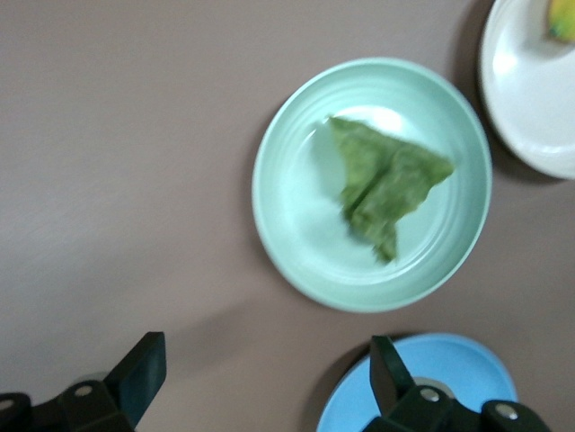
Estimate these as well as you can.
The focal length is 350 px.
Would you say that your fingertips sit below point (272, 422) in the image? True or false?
false
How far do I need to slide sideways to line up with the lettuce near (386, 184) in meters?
0.085 m right
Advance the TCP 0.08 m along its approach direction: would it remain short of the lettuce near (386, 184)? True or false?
true
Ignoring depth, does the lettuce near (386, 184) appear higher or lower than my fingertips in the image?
higher
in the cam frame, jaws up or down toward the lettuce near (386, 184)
up
